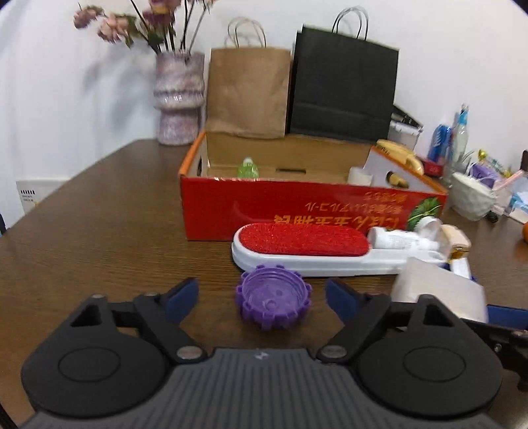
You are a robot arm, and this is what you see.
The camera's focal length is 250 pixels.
(1) Say which is more distant from the camera: the purple toothed cap @ (272, 295) or the box @ (301, 185).
1. the box
2. the purple toothed cap
Solution: 1.
(2) Planning a pinch grasp: is the purple toothed cap @ (272, 295) narrower than the 27 mm finger gap?
1. Yes
2. No
Solution: 2.
(3) How far do you reckon the purple toothed cap @ (272, 295) is from the box @ (301, 185)?
1. 70 mm
2. 105 mm
Solution: 2.
